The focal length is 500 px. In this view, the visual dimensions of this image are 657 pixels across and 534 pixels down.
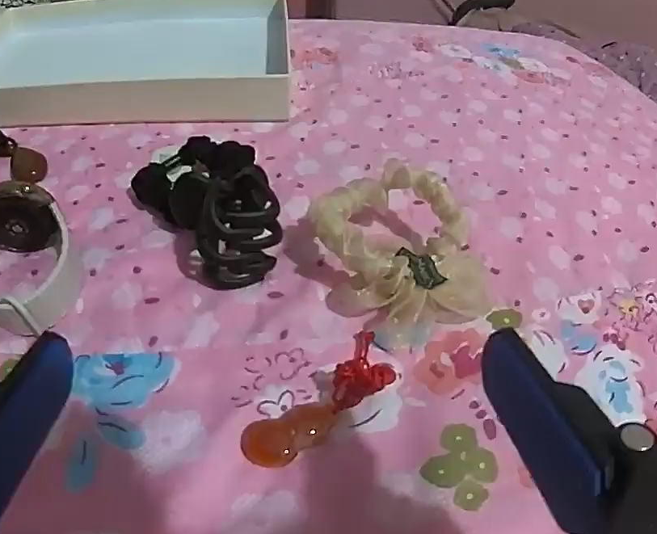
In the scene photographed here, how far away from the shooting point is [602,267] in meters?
0.23

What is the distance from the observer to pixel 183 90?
304 mm

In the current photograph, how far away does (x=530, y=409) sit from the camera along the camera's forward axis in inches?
3.62

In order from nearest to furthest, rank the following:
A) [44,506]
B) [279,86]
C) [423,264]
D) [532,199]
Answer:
[44,506] → [423,264] → [532,199] → [279,86]

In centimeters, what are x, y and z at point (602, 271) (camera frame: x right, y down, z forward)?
(14.3, 0.8, 23.3)

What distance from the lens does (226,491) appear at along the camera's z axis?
0.15 m

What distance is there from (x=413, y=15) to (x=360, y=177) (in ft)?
3.27

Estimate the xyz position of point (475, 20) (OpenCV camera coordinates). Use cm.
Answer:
(37.5, -58.3, 107.3)

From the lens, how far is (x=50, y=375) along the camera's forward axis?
0.09 meters

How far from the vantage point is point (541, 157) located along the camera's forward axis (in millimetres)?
307

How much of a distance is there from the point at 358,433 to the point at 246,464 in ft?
0.13

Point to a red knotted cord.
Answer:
(362, 380)

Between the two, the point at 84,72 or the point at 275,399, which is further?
the point at 84,72

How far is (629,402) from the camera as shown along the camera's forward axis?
6.91 inches

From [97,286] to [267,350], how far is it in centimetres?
8.5

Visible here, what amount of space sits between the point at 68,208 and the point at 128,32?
0.30 metres

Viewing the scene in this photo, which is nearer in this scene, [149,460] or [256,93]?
[149,460]

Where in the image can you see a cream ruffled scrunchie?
(394, 254)

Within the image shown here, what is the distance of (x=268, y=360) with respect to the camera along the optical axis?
18.9 cm
